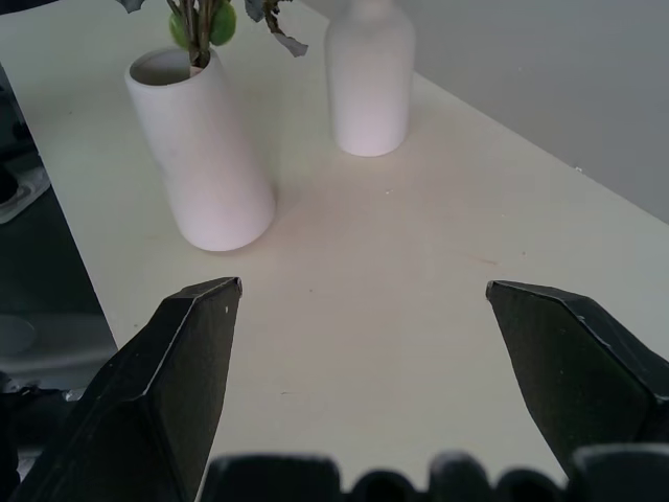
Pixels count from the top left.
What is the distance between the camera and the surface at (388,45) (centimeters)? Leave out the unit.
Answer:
32.5
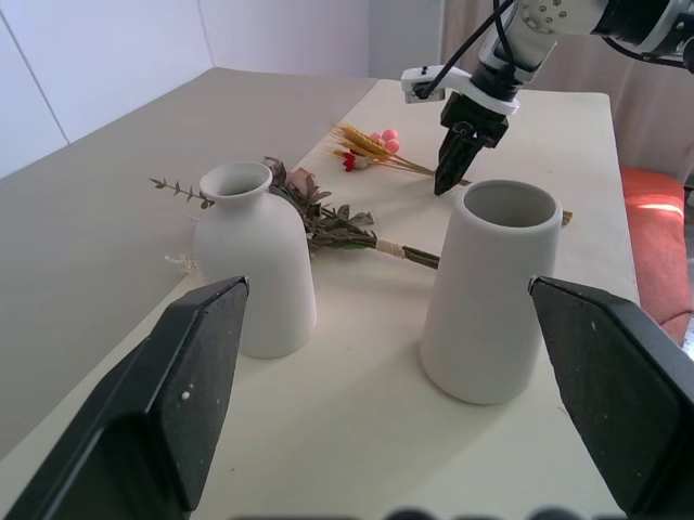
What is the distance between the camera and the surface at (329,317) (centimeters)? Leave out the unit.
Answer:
35.3
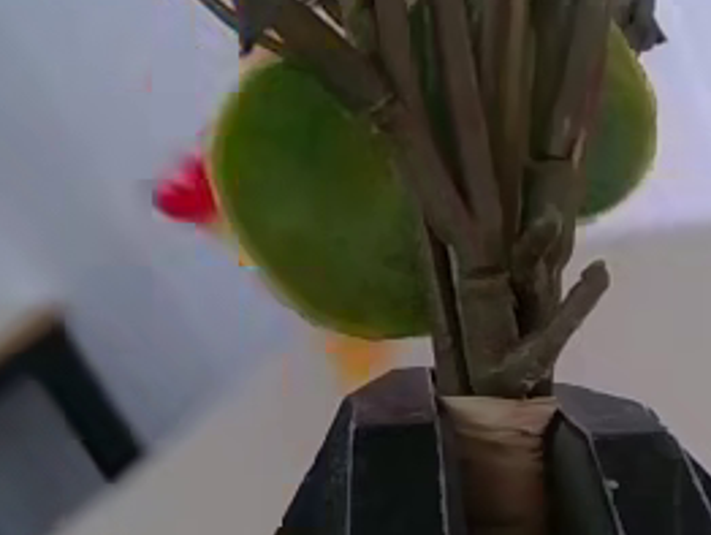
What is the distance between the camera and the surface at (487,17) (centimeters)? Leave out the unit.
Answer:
8.9
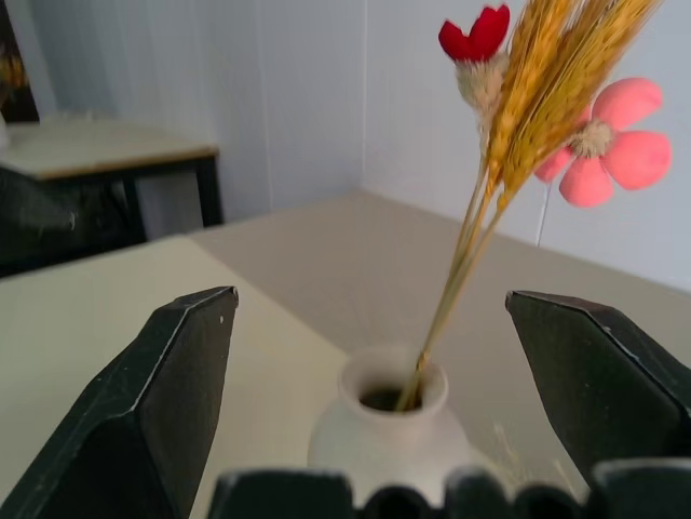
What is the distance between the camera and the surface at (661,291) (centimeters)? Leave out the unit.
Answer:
51.1
